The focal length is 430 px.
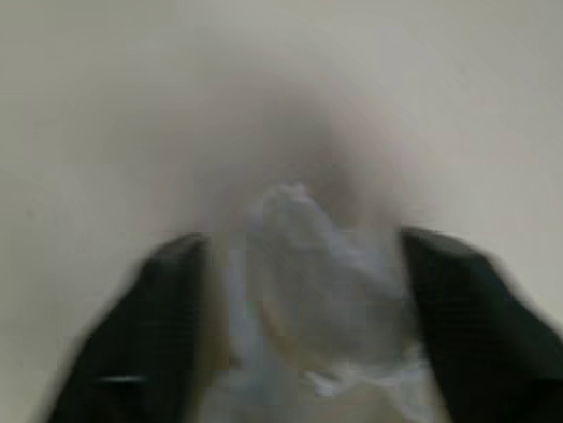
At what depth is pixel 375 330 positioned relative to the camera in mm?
89

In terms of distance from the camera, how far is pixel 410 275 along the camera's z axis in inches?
3.44

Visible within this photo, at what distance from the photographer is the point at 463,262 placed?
77mm

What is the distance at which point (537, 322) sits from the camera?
68 mm

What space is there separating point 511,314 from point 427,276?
0.019 meters

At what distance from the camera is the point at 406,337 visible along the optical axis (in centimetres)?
8.9

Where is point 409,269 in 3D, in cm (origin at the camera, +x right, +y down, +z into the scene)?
(2.6, 1.2, 8.8)

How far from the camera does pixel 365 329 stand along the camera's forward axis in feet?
0.291

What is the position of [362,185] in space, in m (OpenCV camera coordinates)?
(0.024, -0.008, 0.130)

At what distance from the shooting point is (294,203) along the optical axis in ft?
0.337

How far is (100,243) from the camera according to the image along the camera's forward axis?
0.328ft

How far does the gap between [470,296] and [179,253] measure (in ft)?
0.176

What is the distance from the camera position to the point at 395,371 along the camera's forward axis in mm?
87

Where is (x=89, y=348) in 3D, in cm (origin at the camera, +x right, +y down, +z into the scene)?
(-3.0, 2.1, 6.4)

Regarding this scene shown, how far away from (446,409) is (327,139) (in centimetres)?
8.3
